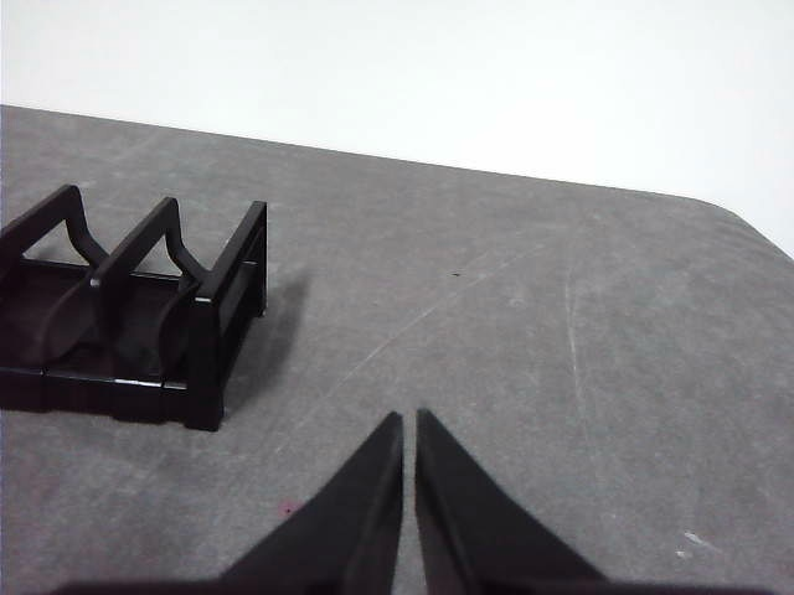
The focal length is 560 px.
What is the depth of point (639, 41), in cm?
62.6
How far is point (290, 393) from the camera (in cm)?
31.5
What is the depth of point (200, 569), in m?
0.222
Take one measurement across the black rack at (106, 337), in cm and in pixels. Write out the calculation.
Real size ≈ 9.9 cm
Opposite edges: (120, 418), (136, 225)
Apparent size = √((136 − 120)² + (418 − 225)²) = 194 px
